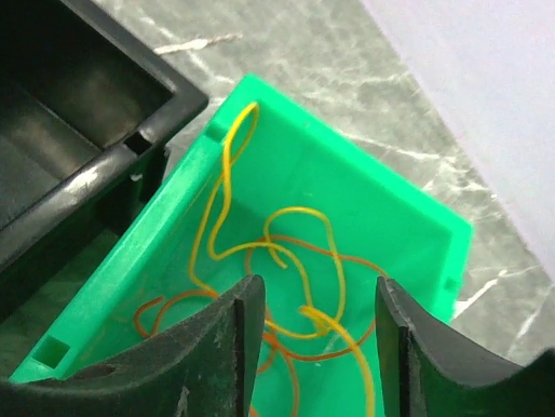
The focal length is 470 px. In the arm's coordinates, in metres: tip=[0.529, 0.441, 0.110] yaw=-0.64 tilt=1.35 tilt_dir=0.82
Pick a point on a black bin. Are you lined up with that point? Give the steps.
Black bin: at (30, 107)
Going straight down, the gripper lands at: (235, 345)
Offset right in the image ≈ -0.111 m
Offset up in the image ≈ 0.101 m
Image right, in the arm's axes = (cos(yaw), sin(yaw)) = (cos(-0.64), sin(-0.64)) = (0.802, -0.597)
Image up, in the arm's axes = (-sin(yaw), cos(yaw)) = (0.597, 0.802)
Move = offset right * image right + offset up * image up = -0.111 * (0.802, -0.597) + 0.101 * (0.597, 0.802) = (-0.029, 0.147) m
Goal = tip + move = (0.529, 0.441) + (-0.029, 0.147) = (0.500, 0.588) m
Distance to move = sqrt((-0.029)^2 + 0.147^2) = 0.150 m
Lined up (within 0.02 m)? 0.150 >= 0.02, so no
